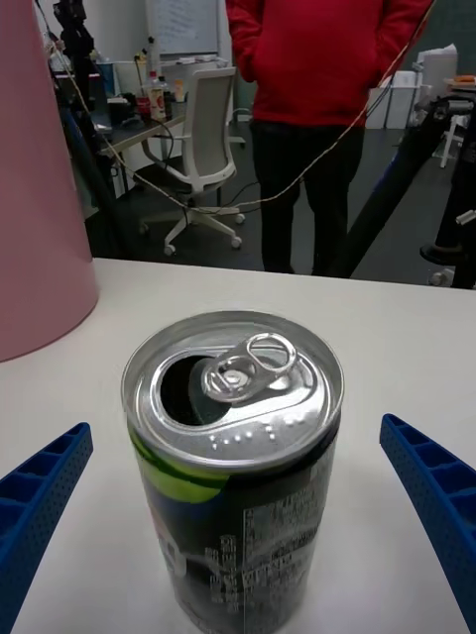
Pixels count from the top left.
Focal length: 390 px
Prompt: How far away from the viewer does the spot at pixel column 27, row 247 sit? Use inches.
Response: 9.2

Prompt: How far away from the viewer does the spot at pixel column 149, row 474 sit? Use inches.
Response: 3.4

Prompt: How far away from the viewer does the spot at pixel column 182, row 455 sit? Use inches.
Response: 3.0

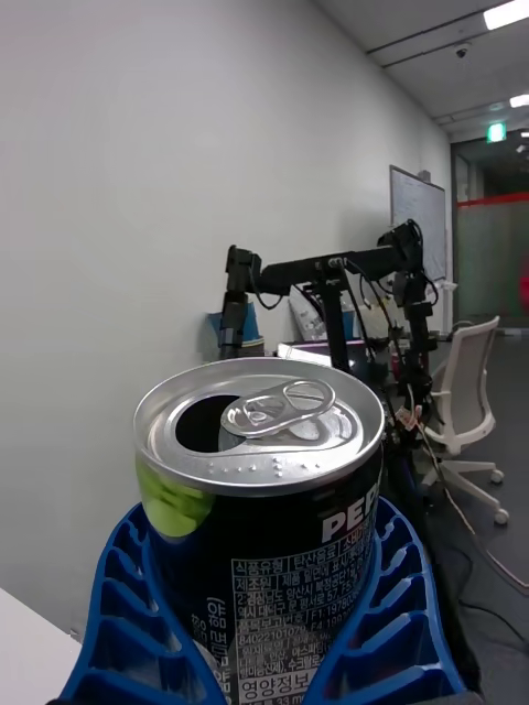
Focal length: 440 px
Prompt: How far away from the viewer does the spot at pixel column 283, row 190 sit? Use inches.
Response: 92.2

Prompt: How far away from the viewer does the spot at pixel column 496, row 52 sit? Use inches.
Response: 143.4

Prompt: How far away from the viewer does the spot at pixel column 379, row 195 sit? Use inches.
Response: 141.1

